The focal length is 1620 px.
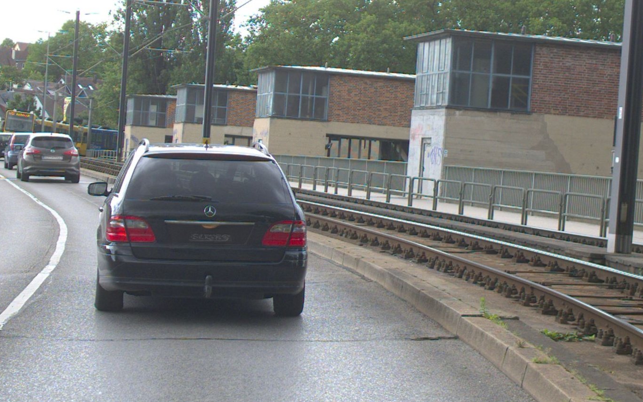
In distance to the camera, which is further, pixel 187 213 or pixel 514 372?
pixel 187 213

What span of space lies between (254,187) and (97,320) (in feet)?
5.41

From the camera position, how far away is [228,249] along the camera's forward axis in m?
12.5

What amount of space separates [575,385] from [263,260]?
3.70 metres

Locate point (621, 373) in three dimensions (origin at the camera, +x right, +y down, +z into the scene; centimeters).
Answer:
(206, 118, 1118)

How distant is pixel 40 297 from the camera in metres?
14.3

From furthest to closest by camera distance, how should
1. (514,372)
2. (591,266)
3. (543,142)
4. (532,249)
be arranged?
1. (543,142)
2. (532,249)
3. (591,266)
4. (514,372)

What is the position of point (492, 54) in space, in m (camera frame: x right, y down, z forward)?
(5.74, -4.86, 54.33)

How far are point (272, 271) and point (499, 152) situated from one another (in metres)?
40.4

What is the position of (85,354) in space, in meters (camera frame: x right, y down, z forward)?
(-1.64, 1.06, 11.25)

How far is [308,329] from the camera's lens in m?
12.9

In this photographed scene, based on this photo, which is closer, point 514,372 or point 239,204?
point 514,372

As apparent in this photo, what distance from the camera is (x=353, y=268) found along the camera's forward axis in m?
18.6

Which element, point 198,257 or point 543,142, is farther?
point 543,142

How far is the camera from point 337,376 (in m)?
10.6

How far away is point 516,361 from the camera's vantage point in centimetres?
1090

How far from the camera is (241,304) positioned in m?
12.7

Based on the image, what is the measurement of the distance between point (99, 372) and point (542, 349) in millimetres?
2960

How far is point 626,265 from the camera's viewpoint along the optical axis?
59.9 ft

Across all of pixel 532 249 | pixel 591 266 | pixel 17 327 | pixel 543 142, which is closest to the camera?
pixel 17 327

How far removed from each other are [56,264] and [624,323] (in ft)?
23.7

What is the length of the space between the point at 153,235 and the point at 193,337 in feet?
2.74

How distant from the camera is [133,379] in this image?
10190 millimetres
